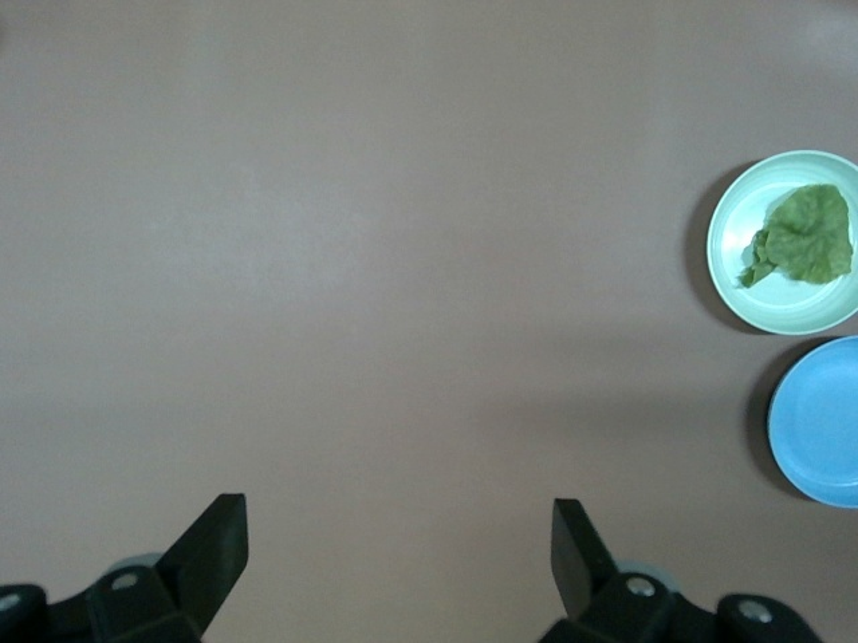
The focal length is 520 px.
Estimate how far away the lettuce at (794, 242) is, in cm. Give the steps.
True span ≈ 9.3 cm
Edges: (792, 194), (796, 278)
Span in the image = √((796 - 792)² + (278 - 194)²) = 84 px
Distance from the camera = focal length × true span / span in the image = 520 × 9.3 / 84 = 57.6 cm
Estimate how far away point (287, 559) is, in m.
0.626
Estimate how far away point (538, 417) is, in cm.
60.7
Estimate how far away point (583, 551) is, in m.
0.119
